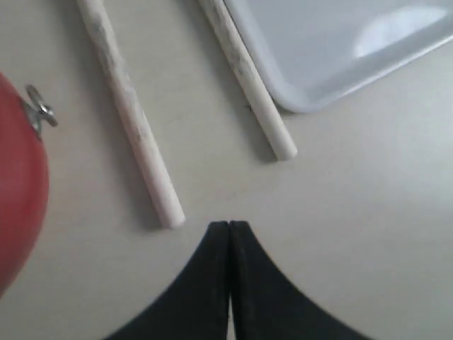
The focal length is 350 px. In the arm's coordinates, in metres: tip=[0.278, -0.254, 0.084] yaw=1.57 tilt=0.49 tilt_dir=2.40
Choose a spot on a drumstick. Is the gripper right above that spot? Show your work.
Drumstick: at (145, 148)
Going straight down, the gripper lands at: (174, 206)
Offset right in the image ≈ -0.017 m
Offset up in the image ≈ 0.034 m
Image right, in the arm's axes = (cos(yaw), sin(yaw)) = (cos(1.57), sin(1.57)) = (0.001, 1.000)
Image up, in the arm's axes = (-sin(yaw), cos(yaw)) = (-1.000, 0.001)
Move = offset right × image right + offset up × image up = -0.017 × (0.001, 1.000) + 0.034 × (-1.000, 0.001) = (-0.034, -0.017) m
Target = tip + move = (0.278, -0.254) + (-0.034, -0.017) = (0.244, -0.271) m
Distance to move = √((-0.034)² + (-0.017)²) = 0.038 m
Lined up (within 0.02 m)? 0.038 ≥ 0.02, so no
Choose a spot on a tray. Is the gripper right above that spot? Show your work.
Tray: at (316, 49)
Going straight down, the gripper lands at: (174, 206)
Offset right in the image ≈ 0.105 m
Offset up in the image ≈ 0.106 m
Image right, in the arm's axes = (cos(yaw), sin(yaw)) = (cos(1.57), sin(1.57)) = (0.001, 1.000)
Image up, in the arm's axes = (-sin(yaw), cos(yaw)) = (-1.000, 0.001)
Move = offset right × image right + offset up × image up = 0.105 × (0.001, 1.000) + 0.106 × (-1.000, 0.001) = (-0.106, 0.105) m
Target = tip + move = (0.278, -0.254) + (-0.106, 0.105) = (0.172, -0.149) m
Distance to move = √((-0.106)² + 0.105²) = 0.149 m
Lined up (within 0.02 m)? 0.149 ≥ 0.02, so no
